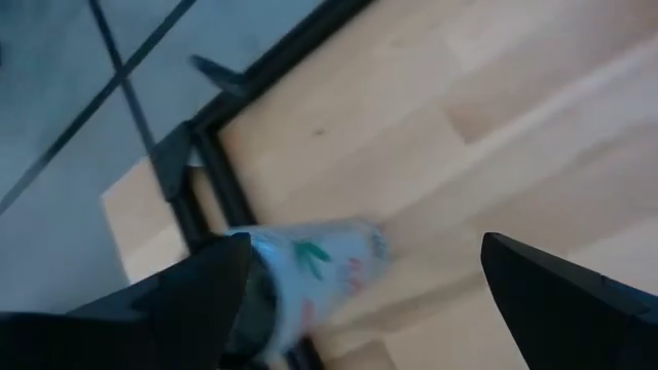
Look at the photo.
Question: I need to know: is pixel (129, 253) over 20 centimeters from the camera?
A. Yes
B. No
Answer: A. Yes

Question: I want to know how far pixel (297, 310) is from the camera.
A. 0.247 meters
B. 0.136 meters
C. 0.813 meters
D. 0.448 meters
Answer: B. 0.136 meters

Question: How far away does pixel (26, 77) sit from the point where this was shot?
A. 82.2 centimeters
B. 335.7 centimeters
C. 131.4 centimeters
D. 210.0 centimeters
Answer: D. 210.0 centimeters

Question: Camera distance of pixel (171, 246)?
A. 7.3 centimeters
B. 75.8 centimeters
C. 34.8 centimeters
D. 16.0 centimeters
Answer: C. 34.8 centimeters

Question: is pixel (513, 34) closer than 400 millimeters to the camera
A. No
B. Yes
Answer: B. Yes

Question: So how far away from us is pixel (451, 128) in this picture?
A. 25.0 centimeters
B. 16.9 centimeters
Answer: A. 25.0 centimeters

